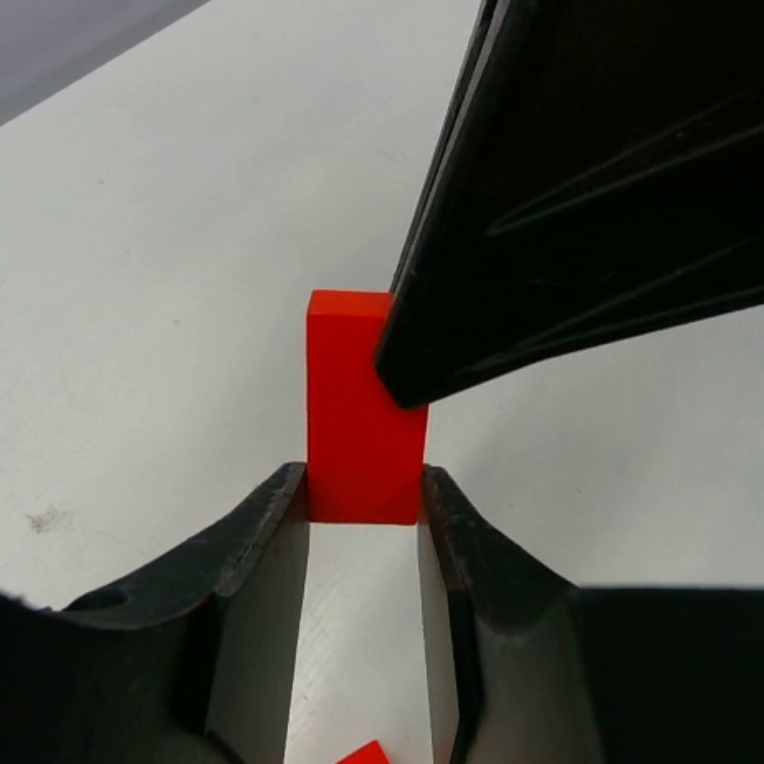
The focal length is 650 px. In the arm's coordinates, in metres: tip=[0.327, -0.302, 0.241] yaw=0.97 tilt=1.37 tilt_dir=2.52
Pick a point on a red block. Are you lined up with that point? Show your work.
Red block: at (359, 397)
Spot straight below the gripper: (364, 480)
Gap right in the image ~ -0.003 m
Gap up in the image ~ 0.008 m
Image right, in the arm's axes = (cos(yaw), sin(yaw)) = (cos(0.97), sin(0.97)) = (0.565, 0.825)
Image up, in the arm's axes = (-sin(yaw), cos(yaw)) = (-0.825, 0.565)
Move = gap right * image right + gap up * image up = -0.003 * (0.565, 0.825) + 0.008 * (-0.825, 0.565) = (-0.008, 0.002) m
Goal = tip + move = (0.327, -0.302) + (-0.008, 0.002) = (0.319, -0.300) m
Length of the move = sqrt((-0.008)**2 + 0.002**2) = 0.008 m
Lined up (within 0.02 m)? 0.008 < 0.02, so yes
